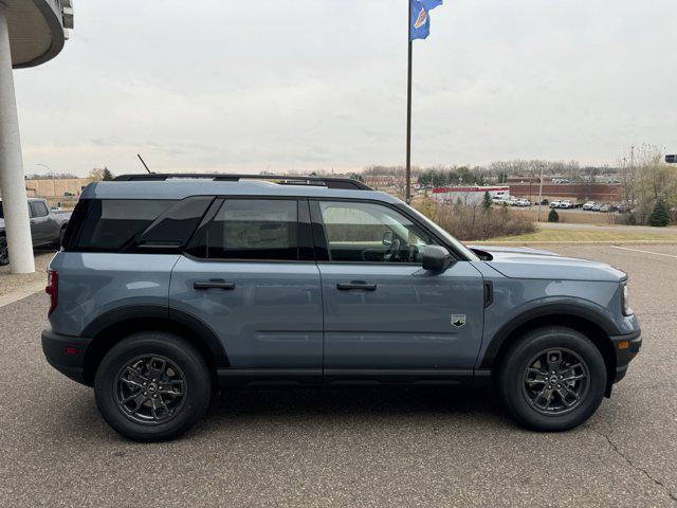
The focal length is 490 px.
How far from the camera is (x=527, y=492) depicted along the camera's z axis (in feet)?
9.11

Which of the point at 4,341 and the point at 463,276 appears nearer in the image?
the point at 463,276

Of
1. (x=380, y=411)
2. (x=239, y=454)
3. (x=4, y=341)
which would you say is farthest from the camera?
(x=4, y=341)

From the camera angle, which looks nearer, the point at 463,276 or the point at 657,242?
the point at 463,276

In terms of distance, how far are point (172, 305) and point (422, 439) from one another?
1.94 m

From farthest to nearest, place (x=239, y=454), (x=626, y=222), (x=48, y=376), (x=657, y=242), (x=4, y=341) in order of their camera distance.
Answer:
(x=626, y=222) → (x=657, y=242) → (x=4, y=341) → (x=48, y=376) → (x=239, y=454)

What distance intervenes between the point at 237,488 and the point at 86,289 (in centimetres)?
162

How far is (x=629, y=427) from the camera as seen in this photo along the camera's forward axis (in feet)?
11.8

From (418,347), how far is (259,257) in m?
1.27

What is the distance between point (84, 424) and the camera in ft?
11.9

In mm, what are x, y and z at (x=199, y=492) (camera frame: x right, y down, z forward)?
(-790, 1355, 2779)

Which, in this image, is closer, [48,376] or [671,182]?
[48,376]

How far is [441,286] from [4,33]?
35.4ft

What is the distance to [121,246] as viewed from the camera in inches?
132

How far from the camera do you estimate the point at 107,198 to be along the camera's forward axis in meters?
3.39

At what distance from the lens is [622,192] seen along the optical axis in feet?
195

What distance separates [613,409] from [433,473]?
6.15ft

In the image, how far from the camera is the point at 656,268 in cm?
1126

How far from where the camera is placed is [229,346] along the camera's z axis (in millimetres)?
3340

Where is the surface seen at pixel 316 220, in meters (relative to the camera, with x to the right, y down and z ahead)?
(-0.15, -0.24, 3.49)

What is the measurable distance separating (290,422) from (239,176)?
74.8 inches

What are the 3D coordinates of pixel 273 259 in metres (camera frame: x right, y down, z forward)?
(-0.45, 0.04, 3.40)

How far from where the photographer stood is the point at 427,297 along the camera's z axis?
3363 millimetres
